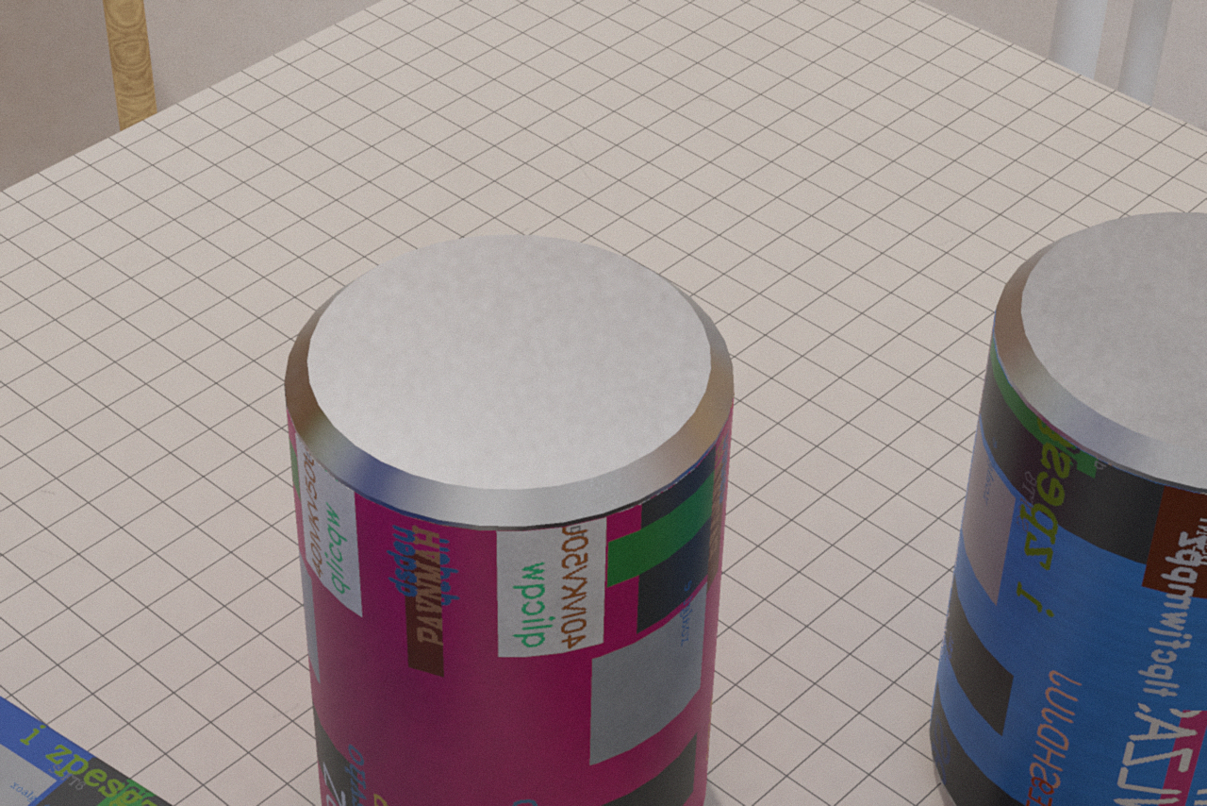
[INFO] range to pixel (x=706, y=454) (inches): 14.9
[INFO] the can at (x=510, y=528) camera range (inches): 14.3
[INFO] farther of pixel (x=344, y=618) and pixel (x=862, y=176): pixel (x=862, y=176)
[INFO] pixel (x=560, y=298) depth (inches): 15.7
